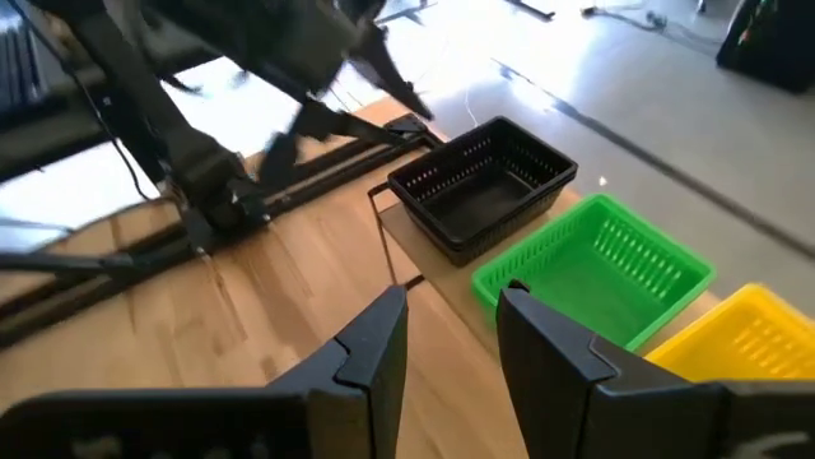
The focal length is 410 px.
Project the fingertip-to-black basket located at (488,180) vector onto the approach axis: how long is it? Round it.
0.39 m.
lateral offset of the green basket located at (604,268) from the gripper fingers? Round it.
0.17 m to the right to line up with the green basket located at (604,268).
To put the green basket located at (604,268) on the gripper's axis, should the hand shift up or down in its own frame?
For pointing at the green basket located at (604,268), the required vertical shift in the tool frame is down.
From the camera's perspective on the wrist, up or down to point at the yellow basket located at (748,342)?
Go down to aim at the yellow basket located at (748,342).
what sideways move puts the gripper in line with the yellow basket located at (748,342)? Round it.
That's 0.24 m to the right.
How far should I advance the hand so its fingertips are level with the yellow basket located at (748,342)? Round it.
Approximately 0.17 m.
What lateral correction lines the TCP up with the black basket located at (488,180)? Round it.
0.08 m to the right, approximately.
